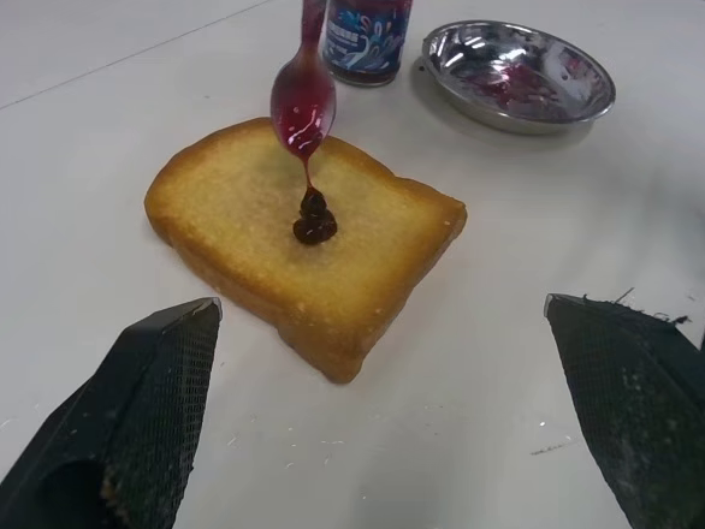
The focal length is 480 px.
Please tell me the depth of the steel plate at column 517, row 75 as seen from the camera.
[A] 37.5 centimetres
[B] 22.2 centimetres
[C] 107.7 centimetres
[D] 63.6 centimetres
[A]

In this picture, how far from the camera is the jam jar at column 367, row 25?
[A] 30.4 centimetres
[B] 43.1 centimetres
[A]

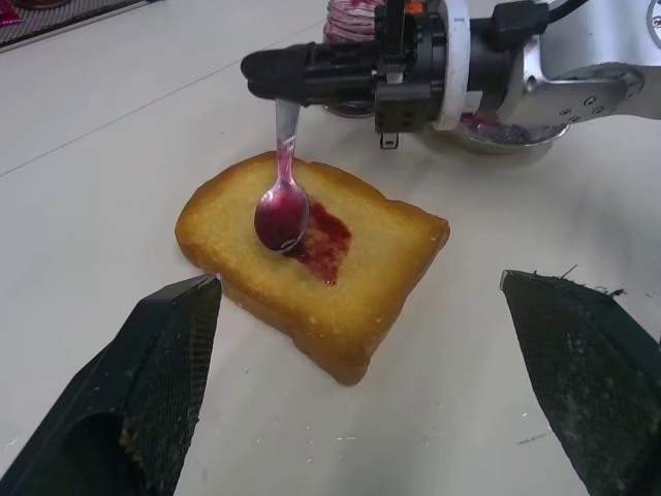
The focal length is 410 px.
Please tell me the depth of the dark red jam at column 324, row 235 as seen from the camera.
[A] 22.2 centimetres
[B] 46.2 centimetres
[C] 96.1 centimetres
[A]

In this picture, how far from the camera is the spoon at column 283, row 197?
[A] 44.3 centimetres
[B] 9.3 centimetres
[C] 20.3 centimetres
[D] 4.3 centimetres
[C]

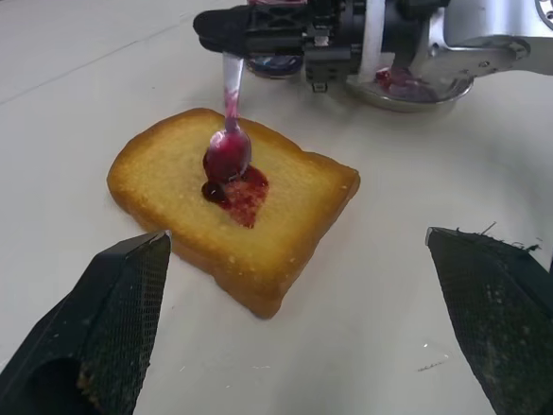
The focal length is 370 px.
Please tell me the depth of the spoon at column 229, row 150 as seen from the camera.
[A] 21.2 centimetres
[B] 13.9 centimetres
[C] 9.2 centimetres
[A]

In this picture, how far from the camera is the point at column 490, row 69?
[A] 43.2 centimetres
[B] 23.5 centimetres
[B]

